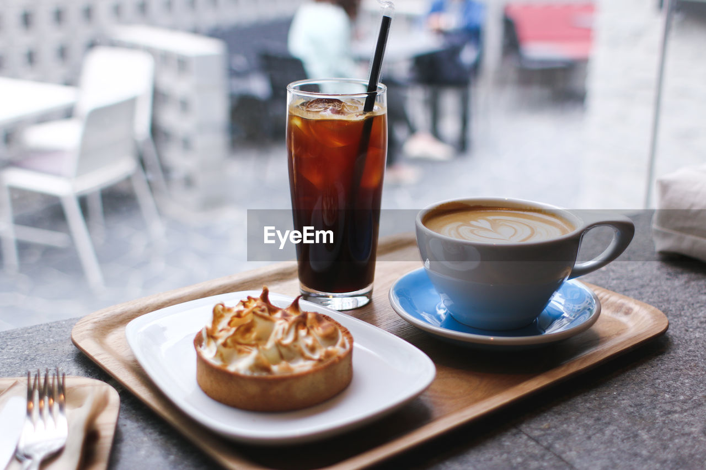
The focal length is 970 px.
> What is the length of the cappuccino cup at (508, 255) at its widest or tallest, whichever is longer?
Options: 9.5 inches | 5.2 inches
5.2 inches
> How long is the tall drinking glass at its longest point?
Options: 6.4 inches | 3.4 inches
6.4 inches
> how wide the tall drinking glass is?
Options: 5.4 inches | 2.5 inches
2.5 inches
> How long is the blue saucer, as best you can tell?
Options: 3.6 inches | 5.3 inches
5.3 inches
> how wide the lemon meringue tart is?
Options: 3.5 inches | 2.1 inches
3.5 inches
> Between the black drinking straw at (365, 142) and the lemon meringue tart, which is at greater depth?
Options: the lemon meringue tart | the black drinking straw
the black drinking straw
